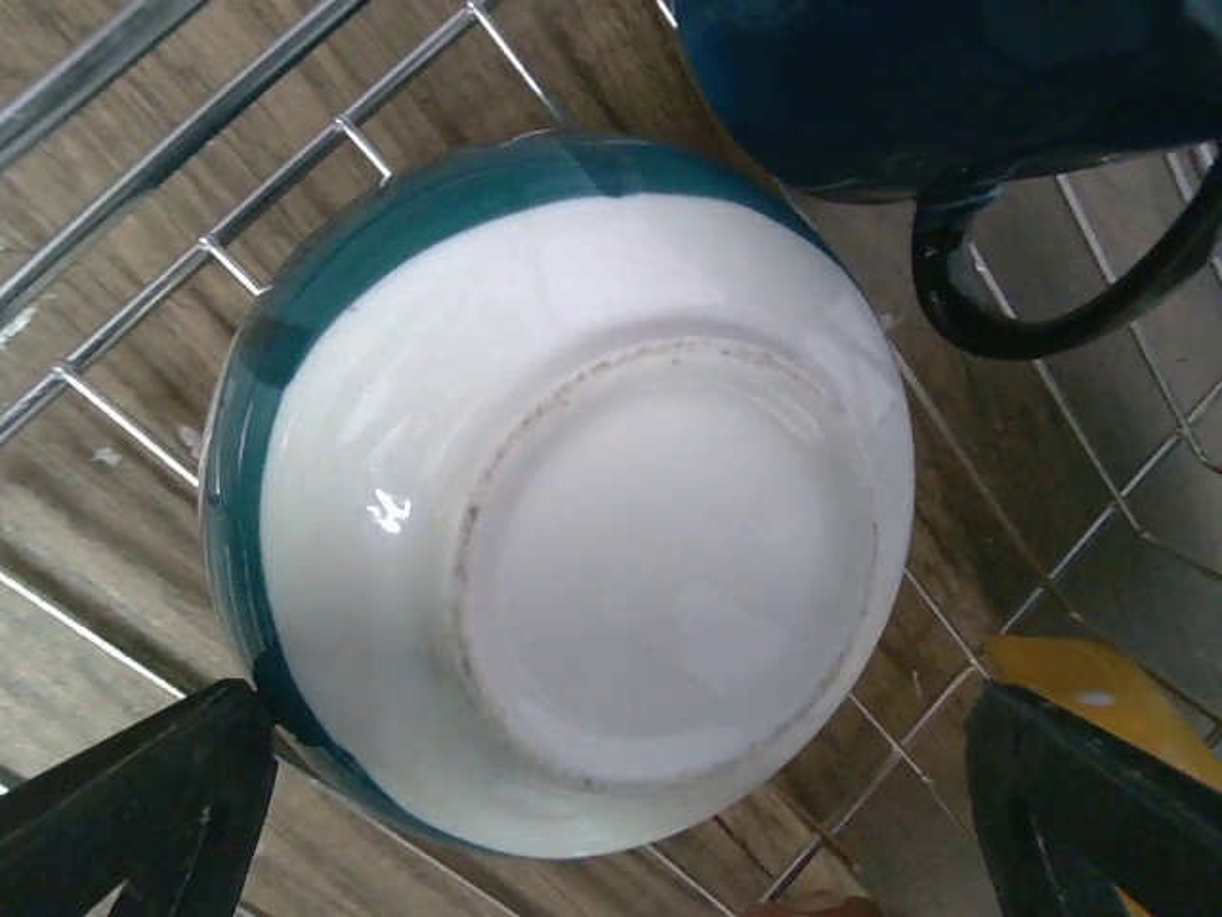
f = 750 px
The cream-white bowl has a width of 0.092 m.
